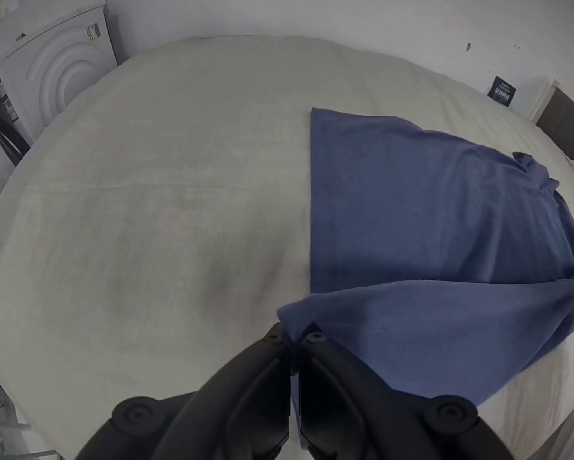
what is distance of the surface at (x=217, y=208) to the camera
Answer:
about 20.2 cm
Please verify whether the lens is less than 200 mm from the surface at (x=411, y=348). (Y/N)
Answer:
Y
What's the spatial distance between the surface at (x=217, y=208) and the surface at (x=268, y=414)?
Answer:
about 17.4 cm
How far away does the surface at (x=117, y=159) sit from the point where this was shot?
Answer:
about 24.0 cm
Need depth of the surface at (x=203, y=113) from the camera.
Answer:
about 28.7 cm
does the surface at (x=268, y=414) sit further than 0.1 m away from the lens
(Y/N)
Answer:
N
